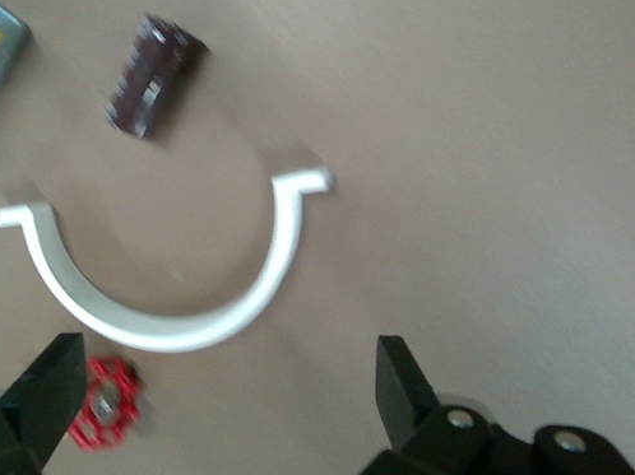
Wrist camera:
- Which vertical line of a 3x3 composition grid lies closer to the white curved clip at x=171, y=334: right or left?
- left
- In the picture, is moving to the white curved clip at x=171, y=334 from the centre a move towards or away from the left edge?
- towards
